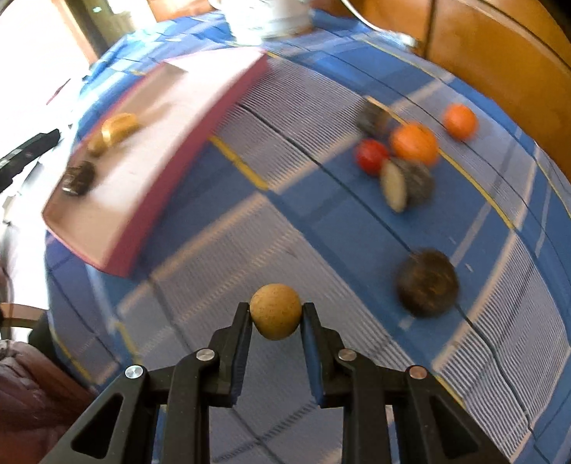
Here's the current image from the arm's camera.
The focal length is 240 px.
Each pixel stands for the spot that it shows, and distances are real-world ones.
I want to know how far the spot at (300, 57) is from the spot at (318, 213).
Around 9.6 inches, point to point.
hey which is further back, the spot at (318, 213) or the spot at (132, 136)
The spot at (132, 136) is farther.
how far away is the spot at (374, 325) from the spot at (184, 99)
12.0 inches or so.
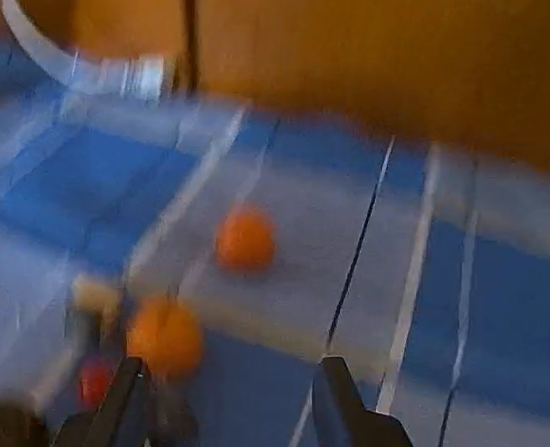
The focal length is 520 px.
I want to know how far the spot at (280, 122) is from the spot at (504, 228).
Around 8.2 inches, point to point.
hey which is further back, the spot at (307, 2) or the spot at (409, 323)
The spot at (307, 2) is farther.
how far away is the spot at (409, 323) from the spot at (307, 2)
10.6 inches or so.
